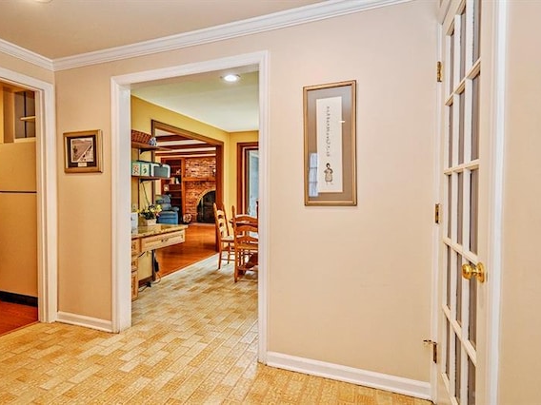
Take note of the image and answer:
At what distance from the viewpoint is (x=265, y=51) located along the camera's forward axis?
225 cm

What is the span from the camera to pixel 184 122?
529 centimetres

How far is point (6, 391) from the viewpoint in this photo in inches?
76.5

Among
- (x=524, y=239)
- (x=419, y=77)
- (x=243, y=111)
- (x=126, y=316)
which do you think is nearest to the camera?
(x=524, y=239)

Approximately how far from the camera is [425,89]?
191 centimetres

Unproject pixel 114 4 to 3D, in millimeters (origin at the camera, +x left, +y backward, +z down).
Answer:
(967, -2021, -1233)

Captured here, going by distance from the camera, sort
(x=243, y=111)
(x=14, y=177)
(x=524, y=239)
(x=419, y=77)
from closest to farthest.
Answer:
(x=524, y=239) → (x=419, y=77) → (x=14, y=177) → (x=243, y=111)

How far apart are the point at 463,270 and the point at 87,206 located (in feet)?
9.30

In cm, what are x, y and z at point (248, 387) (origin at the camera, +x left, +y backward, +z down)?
(14, -203, 114)

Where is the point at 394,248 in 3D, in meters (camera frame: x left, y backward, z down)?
(-0.74, -2.00, 0.28)

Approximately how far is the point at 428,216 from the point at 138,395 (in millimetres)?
1993

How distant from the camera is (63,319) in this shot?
2.97 meters

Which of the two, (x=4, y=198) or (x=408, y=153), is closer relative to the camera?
(x=408, y=153)

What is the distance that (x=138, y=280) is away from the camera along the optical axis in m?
3.87

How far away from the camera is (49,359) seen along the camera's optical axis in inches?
91.0

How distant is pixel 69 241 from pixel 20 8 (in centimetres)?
184

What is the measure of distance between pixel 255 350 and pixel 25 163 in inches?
120

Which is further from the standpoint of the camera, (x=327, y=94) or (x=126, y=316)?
(x=126, y=316)

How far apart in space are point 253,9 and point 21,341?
3047 millimetres

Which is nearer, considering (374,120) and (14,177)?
(374,120)

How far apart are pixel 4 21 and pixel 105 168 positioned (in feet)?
3.87

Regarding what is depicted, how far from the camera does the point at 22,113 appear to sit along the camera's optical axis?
3644mm

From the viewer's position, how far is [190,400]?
1890 mm
